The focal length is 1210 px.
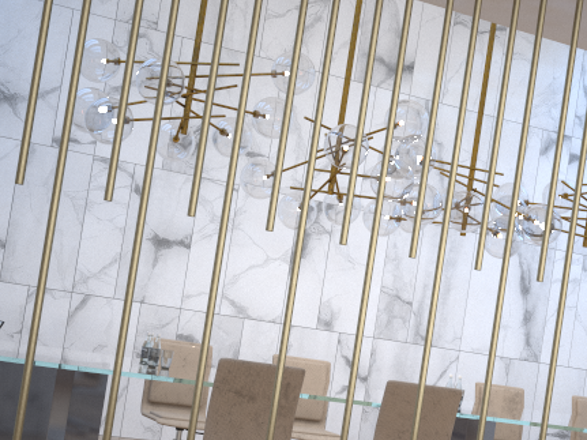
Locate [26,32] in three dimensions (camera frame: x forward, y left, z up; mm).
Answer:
(11114, 2312, 1632)

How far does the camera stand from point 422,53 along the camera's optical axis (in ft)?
40.9

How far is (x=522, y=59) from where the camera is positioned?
1287 cm

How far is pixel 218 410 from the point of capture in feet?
21.5

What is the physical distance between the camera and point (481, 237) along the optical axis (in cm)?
389

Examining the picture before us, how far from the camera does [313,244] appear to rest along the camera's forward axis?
12.0m

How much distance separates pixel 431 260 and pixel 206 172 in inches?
98.8

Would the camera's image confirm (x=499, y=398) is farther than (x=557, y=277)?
No

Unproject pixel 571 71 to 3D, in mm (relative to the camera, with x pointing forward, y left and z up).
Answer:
(4023, -932, 501)

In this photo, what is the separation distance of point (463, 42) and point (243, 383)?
6965mm

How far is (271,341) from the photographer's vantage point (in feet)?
38.7

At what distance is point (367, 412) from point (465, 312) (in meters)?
1.50

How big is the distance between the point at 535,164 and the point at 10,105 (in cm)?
539

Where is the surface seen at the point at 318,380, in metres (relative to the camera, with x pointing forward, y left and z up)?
(9.61, -0.19, -1.28)

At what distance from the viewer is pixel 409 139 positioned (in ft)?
25.5

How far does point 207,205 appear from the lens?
1162 cm

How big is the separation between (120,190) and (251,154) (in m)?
1.30

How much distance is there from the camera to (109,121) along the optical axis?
24.0 feet

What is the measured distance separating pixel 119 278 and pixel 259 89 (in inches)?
88.8
